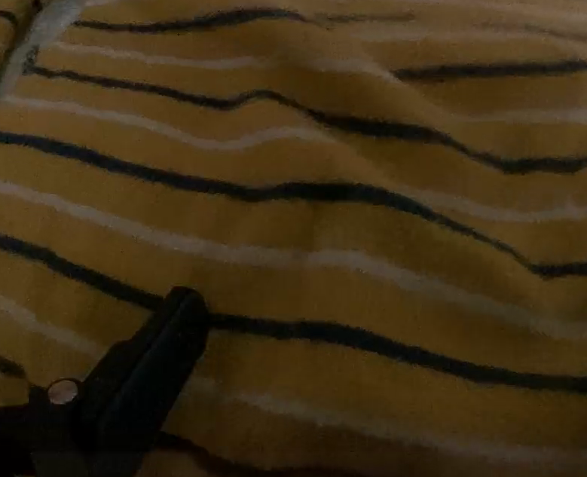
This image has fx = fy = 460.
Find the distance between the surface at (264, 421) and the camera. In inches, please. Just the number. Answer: 4.0
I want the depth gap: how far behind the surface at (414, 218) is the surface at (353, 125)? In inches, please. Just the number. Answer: 0.9
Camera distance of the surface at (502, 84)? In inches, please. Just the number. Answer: 6.0
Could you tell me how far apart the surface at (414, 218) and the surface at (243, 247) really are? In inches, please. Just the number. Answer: 1.8
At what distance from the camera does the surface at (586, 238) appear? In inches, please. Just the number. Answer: 4.7
